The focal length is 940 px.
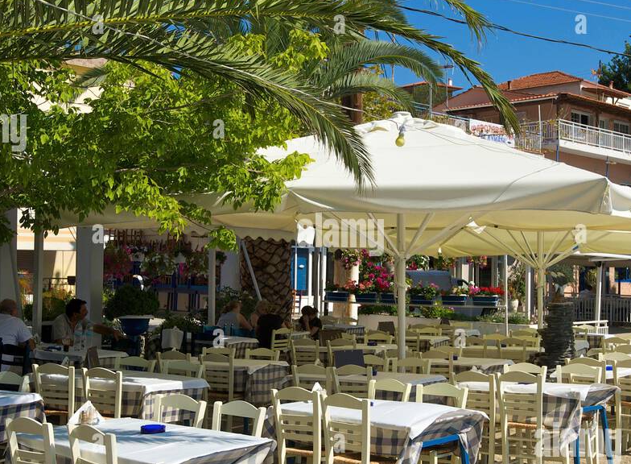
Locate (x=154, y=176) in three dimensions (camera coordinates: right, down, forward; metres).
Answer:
(-1.61, -0.55, 9.53)

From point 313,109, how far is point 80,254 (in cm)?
958

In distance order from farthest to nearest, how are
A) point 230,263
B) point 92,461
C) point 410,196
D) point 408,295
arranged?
point 230,263 → point 408,295 → point 410,196 → point 92,461

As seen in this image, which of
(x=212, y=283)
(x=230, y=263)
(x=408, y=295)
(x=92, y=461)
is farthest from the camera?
(x=230, y=263)

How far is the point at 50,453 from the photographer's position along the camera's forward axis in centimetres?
538

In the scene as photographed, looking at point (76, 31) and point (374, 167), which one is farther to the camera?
point (374, 167)

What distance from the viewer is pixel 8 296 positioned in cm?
1524

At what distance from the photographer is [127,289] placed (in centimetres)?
1925

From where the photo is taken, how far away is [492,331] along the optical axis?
1878cm

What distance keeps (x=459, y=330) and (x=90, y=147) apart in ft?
22.8

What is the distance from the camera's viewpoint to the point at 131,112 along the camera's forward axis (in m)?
8.78

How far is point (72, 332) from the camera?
12066mm

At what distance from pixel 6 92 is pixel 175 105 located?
5.58 ft

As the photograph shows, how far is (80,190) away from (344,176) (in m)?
2.75

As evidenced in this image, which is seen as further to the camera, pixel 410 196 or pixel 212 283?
pixel 212 283

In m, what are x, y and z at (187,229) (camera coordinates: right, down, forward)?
(-2.20, -0.03, 16.30)

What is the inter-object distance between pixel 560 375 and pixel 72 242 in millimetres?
21956

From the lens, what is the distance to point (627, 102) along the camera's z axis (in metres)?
51.1

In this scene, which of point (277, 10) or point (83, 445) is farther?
point (277, 10)

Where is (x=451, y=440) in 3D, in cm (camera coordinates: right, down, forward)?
(102, 157, 704)

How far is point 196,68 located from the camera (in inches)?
304

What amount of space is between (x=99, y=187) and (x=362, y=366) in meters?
3.44

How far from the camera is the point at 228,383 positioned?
997 centimetres
